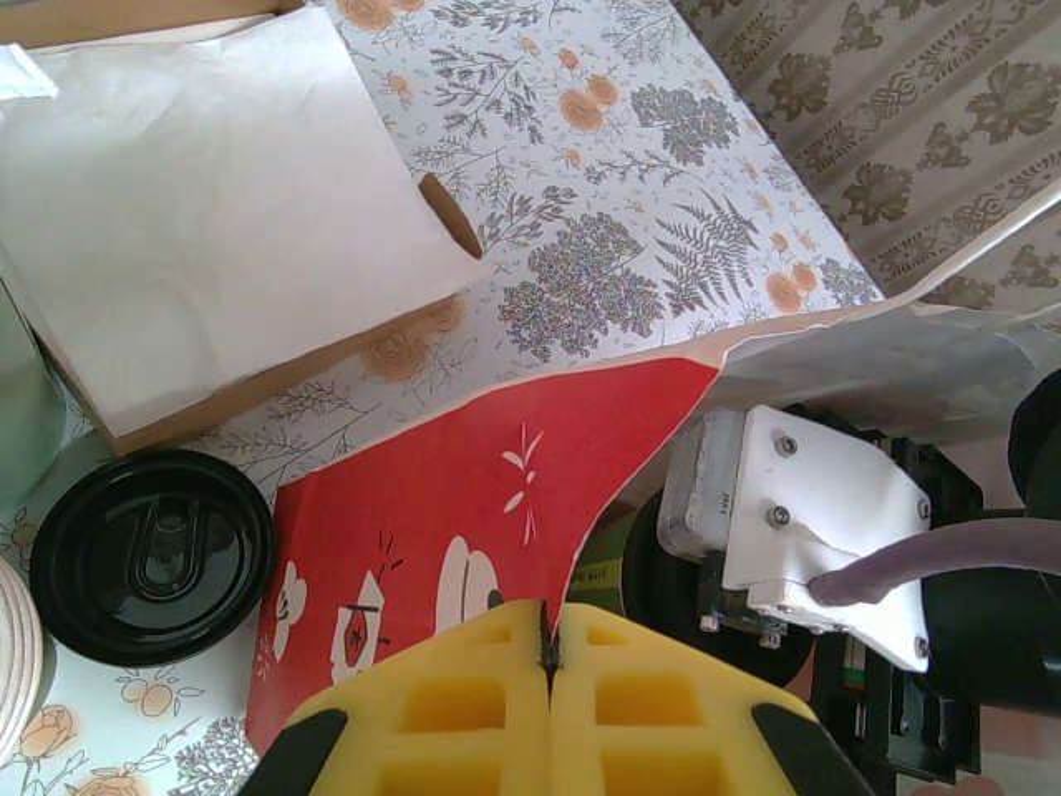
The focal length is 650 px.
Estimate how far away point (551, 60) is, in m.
0.542
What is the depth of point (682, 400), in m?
0.088
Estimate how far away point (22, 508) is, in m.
0.283
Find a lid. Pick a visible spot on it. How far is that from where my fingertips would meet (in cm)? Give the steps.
Where the fingertips would meet: at (548, 635), depth ≈ 9.4 cm
Lid: at (153, 559), depth ≈ 28.3 cm
Forward = object depth - fingertip depth = 28.3 - 9.4 = 18.9 cm
Right of the fingertips ≈ -17.1 cm
Down from the fingertips ≈ 3.7 cm
Straight-line distance = √(forward² + right² + down²) = √(18.9² + (-17.1)² + 3.7²) = 25.8 cm
